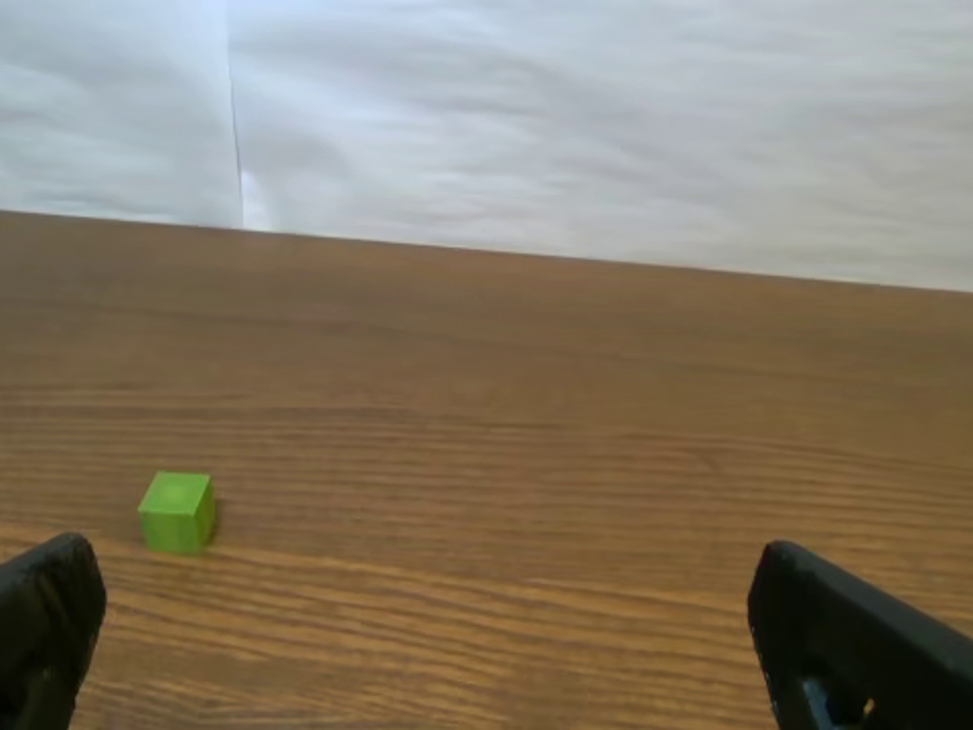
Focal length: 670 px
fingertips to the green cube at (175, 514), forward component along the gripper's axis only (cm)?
Close to 16.1 cm.
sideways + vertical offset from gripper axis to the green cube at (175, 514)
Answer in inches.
It's 4.6 in left and 5.0 in down in the gripper's frame.
